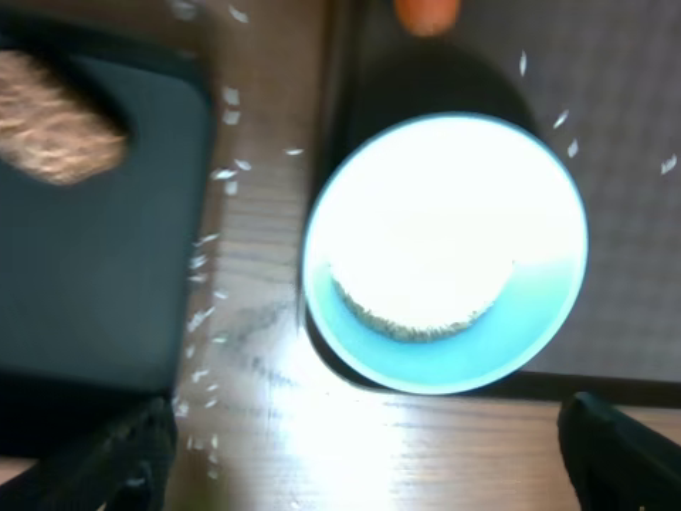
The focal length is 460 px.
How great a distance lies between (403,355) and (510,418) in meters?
0.101

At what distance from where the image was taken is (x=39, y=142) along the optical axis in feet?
0.620

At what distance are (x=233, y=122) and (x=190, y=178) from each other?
0.033 meters

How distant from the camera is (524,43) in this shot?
0.211 m

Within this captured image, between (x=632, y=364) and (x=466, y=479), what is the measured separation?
12.3cm

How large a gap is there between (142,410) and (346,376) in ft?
0.548

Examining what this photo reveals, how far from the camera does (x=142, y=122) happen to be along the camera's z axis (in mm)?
211

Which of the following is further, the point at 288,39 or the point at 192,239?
the point at 192,239

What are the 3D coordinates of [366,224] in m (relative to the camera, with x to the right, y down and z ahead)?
(0.013, -0.014, 0.217)

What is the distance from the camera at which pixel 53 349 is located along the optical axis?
238 mm

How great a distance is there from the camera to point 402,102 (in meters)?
0.216

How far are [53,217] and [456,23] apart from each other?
20.6cm

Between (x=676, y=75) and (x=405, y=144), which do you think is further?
(x=676, y=75)

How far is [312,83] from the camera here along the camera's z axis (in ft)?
0.696

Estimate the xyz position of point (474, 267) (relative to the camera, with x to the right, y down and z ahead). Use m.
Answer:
(0.067, 0.006, 0.225)

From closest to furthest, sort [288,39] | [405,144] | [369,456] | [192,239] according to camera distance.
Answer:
[405,144] → [288,39] → [192,239] → [369,456]

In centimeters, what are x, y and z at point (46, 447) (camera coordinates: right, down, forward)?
(-14.3, 9.3, 23.0)

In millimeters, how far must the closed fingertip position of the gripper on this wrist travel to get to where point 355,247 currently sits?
130

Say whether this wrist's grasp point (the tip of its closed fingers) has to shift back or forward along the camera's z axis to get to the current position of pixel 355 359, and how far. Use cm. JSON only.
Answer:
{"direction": "forward", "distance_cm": 10.6}

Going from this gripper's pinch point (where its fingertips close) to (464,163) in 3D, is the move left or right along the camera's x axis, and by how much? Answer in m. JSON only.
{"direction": "right", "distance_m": 0.050}

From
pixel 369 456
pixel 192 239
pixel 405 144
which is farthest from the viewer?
pixel 369 456

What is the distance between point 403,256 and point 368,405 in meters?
0.095

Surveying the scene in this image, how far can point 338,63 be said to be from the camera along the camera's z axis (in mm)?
209

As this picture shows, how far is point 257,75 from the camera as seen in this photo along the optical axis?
0.211 m

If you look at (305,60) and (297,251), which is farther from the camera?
(297,251)

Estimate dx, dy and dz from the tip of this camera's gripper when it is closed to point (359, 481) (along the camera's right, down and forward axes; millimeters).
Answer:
(7, 102, 181)

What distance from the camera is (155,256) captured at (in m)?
0.228
